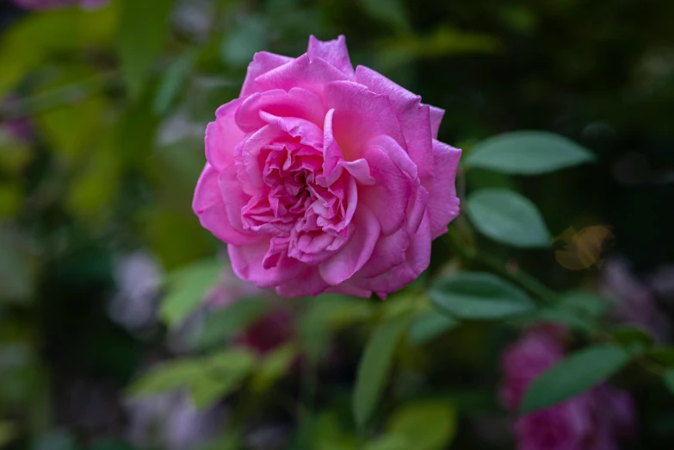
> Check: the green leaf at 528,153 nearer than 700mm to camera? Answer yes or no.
Yes
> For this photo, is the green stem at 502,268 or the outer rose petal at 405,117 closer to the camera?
The outer rose petal
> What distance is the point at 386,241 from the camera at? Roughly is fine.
Around 272mm
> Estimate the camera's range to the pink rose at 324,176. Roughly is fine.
Around 272mm
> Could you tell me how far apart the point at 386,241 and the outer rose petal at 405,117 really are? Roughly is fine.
Around 36mm
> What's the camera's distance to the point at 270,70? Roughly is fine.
Around 284mm
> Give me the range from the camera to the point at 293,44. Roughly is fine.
Around 454mm
